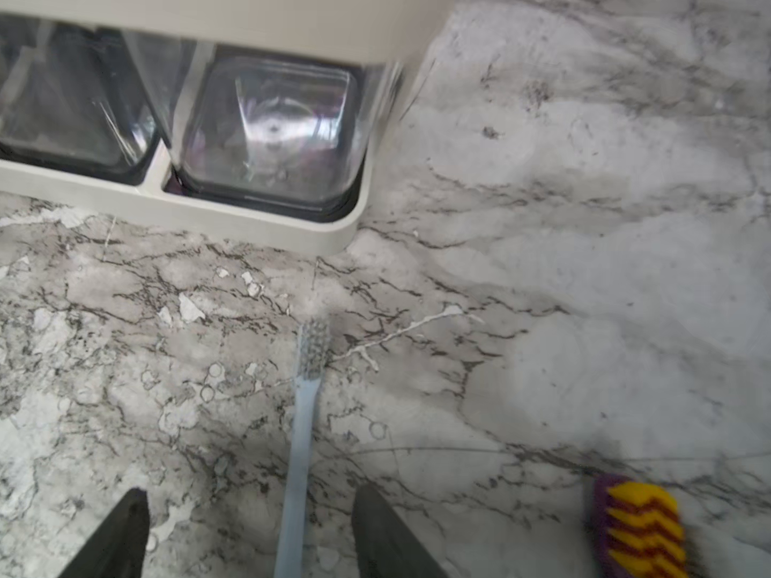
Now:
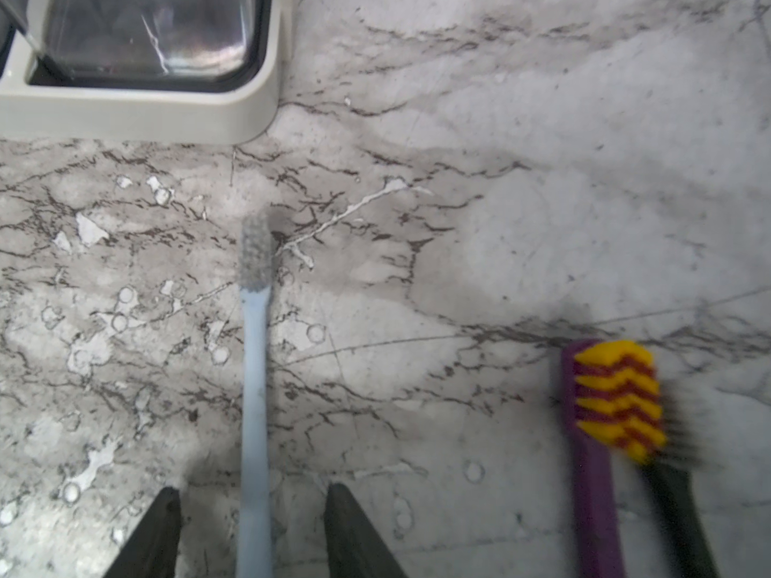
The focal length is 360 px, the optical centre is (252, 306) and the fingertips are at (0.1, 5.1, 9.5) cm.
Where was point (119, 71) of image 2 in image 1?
[236, 191]
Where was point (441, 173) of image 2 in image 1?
[492, 306]
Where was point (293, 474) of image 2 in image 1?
[348, 557]
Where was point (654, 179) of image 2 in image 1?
[678, 339]
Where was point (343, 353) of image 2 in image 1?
[400, 451]
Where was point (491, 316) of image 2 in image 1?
[532, 439]
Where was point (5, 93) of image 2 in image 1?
[143, 195]
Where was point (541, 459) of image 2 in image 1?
out of view
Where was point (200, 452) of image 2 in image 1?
[268, 523]
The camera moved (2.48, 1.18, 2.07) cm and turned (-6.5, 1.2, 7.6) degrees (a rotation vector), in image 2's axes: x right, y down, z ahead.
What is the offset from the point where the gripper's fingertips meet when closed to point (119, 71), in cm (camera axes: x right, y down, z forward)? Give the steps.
Match in image 1: (236, 191)
Lens distortion: small
Without the rotation = (236, 191) rotated by (6.5, -1.2, -7.6) degrees = (209, 148)
Shift in x = 209 - 119 = 90 px
Pixels from centre = 209 - 252 = -43 px
Depth = (focal length * move right - pixels from centre * move ahead) / shift = (360 * 2.48 - (-43) * 2.07) / 90 = (892.8 - (-89.01)) / 90 = 981.81 / 90 = 10.9 cm
Right of the camera ~ -4.0 cm
Down from the camera ~ -6.6 cm
Offset = (right, down, depth) - fingertips = (-4.0, -6.6, 10.9) - (0.1, 5.1, 9.5) = (-4.1, -11.7, 1.4) cm
Would closing now pinch that exact spot? no
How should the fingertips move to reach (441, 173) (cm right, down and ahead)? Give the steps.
Match in image 1: (492, 306)
Lens distortion: small, but non-square pixels can throw off triangulation
Estimated depth ~ 11.0 cm
Right of the camera ~ 5.8 cm
Down from the camera ~ -3.8 cm
Offset = (right, down, depth) - fingertips = (5.8, -3.8, 11.0) - (0.1, 5.1, 9.5) = (5.7, -8.9, 1.5) cm
Would closing now pinch that exact spot? no
